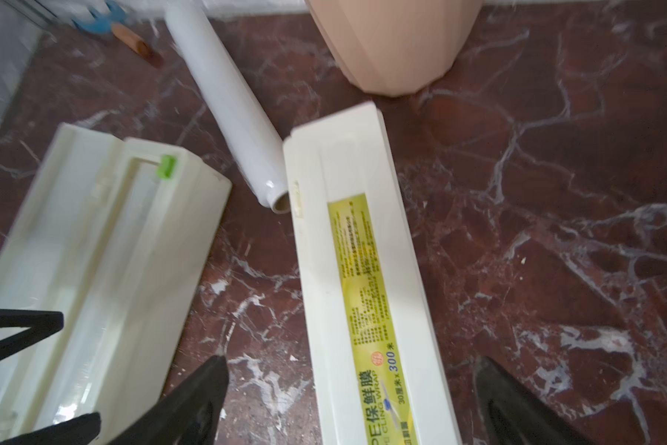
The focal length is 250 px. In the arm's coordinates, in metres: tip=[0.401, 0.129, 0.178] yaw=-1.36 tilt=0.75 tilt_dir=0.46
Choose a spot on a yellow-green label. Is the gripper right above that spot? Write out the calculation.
Yellow-green label: pixel (365, 293)
Going straight down, the gripper lands at: (374, 337)
Offset right in the image ≈ -0.006 m
Offset up in the image ≈ 0.027 m
Image right, in the arm's axes = (cos(yaw), sin(yaw)) = (cos(-1.36), sin(-1.36)) = (0.209, -0.978)
Image up, in the arm's axes = (-sin(yaw), cos(yaw)) = (0.978, 0.209)
Move = offset right · image right + offset up · image up = -0.006 · (0.209, -0.978) + 0.027 · (0.978, 0.209) = (0.025, 0.012) m
Target = tip + move = (0.401, 0.129) + (0.025, 0.012) = (0.426, 0.141) m
Length of the move = √(0.025² + 0.012²) = 0.028 m
Lined up (within 0.02 m)? 0.028 ≥ 0.02, so no
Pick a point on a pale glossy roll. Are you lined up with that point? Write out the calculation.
Pale glossy roll: pixel (231, 110)
Going straight down, the gripper lands at: (374, 337)
Offset right in the image ≈ -0.168 m
Offset up in the image ≈ 0.218 m
Image right, in the arm's axes = (cos(yaw), sin(yaw)) = (cos(-1.36), sin(-1.36)) = (0.209, -0.978)
Image up, in the arm's axes = (-sin(yaw), cos(yaw)) = (0.978, 0.209)
Move = offset right · image right + offset up · image up = -0.168 · (0.209, -0.978) + 0.218 · (0.978, 0.209) = (0.178, 0.210) m
Target = tip + move = (0.401, 0.129) + (0.178, 0.210) = (0.579, 0.339) m
Length of the move = √(0.178² + 0.210²) = 0.275 m
Lined up (within 0.02 m)? 0.275 ≥ 0.02, so no
